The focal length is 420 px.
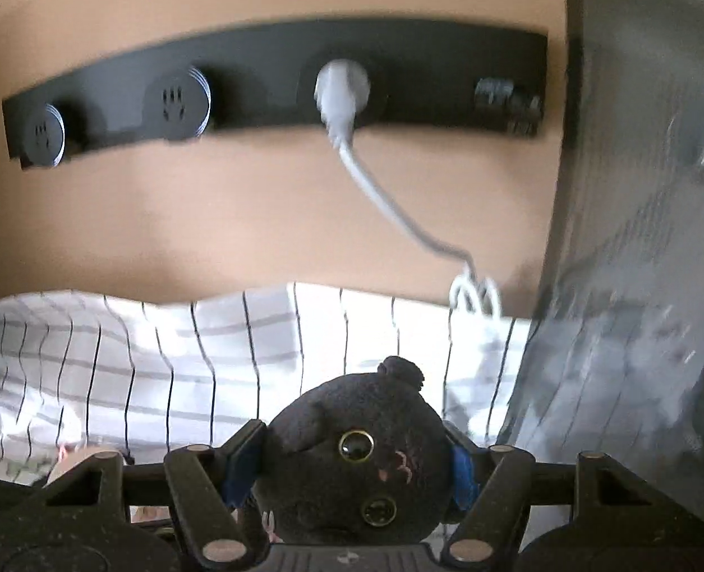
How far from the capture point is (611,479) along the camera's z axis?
71 mm

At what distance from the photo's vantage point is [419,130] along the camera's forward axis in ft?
0.966

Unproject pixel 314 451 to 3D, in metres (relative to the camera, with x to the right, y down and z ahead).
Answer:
(-0.010, 0.045, 0.107)

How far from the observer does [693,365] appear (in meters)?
0.112

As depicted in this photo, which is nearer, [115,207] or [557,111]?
[557,111]

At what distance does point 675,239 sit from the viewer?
125mm

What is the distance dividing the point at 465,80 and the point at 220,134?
0.190 metres

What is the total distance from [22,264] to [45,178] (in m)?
0.117

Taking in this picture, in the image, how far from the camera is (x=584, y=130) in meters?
0.190

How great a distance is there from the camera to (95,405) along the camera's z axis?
365 mm

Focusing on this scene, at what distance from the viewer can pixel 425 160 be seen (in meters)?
0.303

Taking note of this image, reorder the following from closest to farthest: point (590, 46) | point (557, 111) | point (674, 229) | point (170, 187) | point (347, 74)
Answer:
point (674, 229) < point (590, 46) < point (347, 74) < point (557, 111) < point (170, 187)

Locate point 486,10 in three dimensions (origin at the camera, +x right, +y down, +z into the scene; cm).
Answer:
(9.3, -19.7, 23.9)

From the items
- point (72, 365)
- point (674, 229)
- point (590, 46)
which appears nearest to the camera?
point (674, 229)

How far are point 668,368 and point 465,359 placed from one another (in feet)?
0.623

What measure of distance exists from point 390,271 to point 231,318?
14.0cm

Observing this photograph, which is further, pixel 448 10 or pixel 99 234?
pixel 99 234

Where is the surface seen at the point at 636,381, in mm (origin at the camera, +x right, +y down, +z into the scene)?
(124, 38, 149)

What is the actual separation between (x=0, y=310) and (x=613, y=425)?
1.920 feet

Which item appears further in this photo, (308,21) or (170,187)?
(170,187)

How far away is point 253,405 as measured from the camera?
396 millimetres

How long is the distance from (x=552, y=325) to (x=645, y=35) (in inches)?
7.15

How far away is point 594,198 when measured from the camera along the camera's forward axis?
18.8 cm
